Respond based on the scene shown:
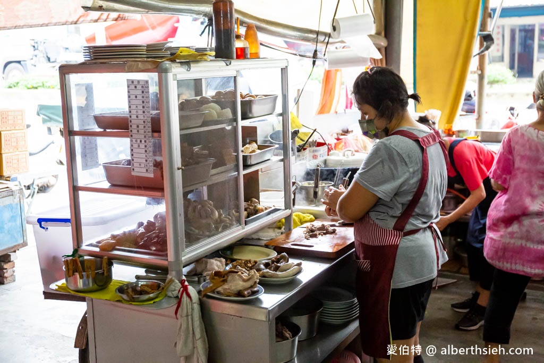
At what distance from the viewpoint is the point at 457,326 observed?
4.21 metres

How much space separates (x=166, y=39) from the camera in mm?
7543

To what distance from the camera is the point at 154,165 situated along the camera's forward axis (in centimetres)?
232

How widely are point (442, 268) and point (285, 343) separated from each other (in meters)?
3.32

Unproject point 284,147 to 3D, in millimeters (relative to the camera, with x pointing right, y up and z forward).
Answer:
(77, 209, 3244)

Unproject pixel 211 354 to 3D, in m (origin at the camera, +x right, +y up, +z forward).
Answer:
(-0.28, -0.79, 2.41)

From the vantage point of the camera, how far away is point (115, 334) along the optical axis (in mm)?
2533

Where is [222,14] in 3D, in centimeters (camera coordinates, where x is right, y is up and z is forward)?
(-25, 84, 264)

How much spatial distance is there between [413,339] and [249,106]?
1456 millimetres

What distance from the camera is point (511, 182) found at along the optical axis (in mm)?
3066

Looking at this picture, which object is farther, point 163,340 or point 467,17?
point 467,17

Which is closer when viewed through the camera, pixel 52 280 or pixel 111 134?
pixel 111 134

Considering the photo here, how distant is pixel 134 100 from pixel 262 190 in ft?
3.77

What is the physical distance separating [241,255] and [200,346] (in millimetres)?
736

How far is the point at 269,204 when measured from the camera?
10.7 ft

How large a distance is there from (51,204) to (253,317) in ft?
22.4

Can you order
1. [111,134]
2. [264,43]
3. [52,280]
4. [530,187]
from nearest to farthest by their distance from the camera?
1. [111,134]
2. [530,187]
3. [52,280]
4. [264,43]

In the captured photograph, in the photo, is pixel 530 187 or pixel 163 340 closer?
pixel 163 340

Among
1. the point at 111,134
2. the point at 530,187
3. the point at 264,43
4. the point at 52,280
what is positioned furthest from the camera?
the point at 264,43

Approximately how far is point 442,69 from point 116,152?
480cm

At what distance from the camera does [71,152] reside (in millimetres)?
2518

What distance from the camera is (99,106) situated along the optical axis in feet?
8.21

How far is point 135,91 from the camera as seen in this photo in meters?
2.31
